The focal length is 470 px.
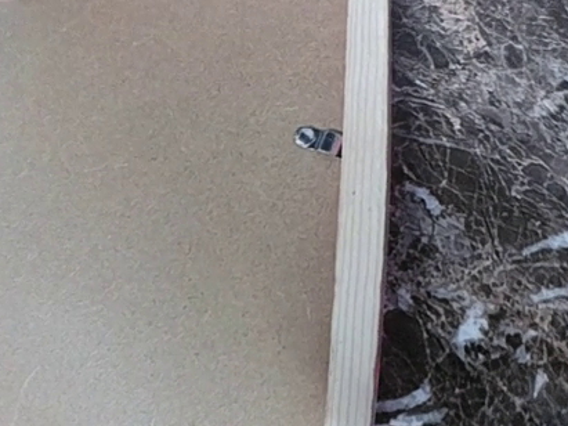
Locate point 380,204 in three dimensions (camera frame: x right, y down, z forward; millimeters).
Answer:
(30, -3, 146)

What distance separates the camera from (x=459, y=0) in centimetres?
16.9

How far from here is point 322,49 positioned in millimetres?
171

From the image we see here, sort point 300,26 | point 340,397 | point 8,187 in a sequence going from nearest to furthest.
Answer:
point 340,397, point 300,26, point 8,187

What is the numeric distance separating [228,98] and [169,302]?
0.260 ft

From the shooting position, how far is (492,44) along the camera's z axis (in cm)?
16.1

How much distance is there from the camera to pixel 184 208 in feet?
0.567

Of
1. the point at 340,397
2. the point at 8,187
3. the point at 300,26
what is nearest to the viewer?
the point at 340,397

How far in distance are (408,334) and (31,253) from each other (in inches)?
6.19

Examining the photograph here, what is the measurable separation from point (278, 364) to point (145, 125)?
4.16 inches

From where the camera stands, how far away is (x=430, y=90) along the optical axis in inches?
6.47

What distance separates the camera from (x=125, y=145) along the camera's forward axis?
0.601 feet

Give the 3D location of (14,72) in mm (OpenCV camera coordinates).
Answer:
(-139, -75, 212)

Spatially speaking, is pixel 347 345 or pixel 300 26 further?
pixel 300 26

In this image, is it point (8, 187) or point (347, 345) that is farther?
point (8, 187)

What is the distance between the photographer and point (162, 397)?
0.527ft

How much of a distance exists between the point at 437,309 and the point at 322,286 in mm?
39

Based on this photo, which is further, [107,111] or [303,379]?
[107,111]

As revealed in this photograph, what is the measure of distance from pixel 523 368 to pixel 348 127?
0.099 m

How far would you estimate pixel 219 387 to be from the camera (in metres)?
0.157

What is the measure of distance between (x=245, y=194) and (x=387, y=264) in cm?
5.6

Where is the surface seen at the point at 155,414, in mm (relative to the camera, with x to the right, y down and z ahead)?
(-48, 73, 160)

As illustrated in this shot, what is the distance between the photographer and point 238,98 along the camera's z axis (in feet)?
0.576
